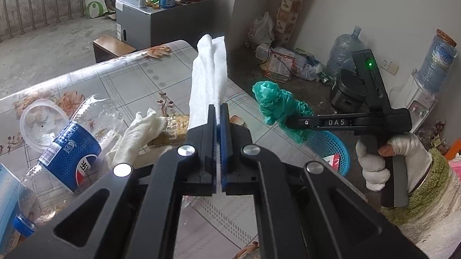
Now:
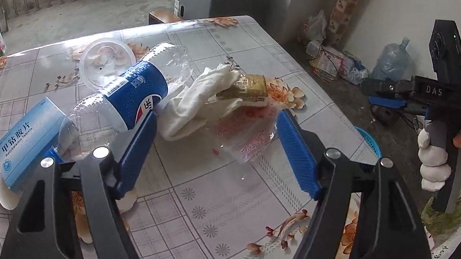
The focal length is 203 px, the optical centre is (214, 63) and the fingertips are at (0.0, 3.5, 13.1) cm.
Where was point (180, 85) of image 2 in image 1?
[114, 135]
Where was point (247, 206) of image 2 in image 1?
[196, 246]
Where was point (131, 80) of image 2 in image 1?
[64, 146]
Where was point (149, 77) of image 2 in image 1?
[79, 140]
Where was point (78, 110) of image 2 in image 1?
[30, 176]
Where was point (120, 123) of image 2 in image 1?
[65, 185]
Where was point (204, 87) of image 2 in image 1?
[133, 141]
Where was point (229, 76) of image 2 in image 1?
[156, 124]
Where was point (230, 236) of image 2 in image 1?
out of view
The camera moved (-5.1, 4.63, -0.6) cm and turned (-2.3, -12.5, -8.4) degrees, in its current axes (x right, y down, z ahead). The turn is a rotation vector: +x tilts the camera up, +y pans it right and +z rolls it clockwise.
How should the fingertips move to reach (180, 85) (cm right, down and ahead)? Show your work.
Match in image 1: (114, 135)
Lens distortion: too large to triangulate
Depth ≈ 29.5 cm
Right of the camera = (x - centre x) · depth / focal length = (180 - 214) · 29.5 / 203 = -4.9 cm
Down from the camera = (y - centre y) · depth / focal length = (85 - 63) · 29.5 / 203 = 3.2 cm
Offset = (right, down, depth) - fingertips = (-4.9, 3.2, 29.5) - (0.0, 3.5, 13.1) = (-4.9, -0.3, 16.4) cm
Between the fingers? no
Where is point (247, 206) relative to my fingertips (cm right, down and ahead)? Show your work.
Match in image 1: (196, 246)
Lens distortion: too large to triangulate
Depth ≈ 17.8 cm
Right of the camera ≈ 3.6 cm
Down from the camera ≈ 15.5 cm
Offset = (right, down, depth) - fingertips = (3.6, 15.5, 17.8) - (0.0, 3.5, 13.1) = (3.6, 12.0, 4.7) cm
Between the fingers? no
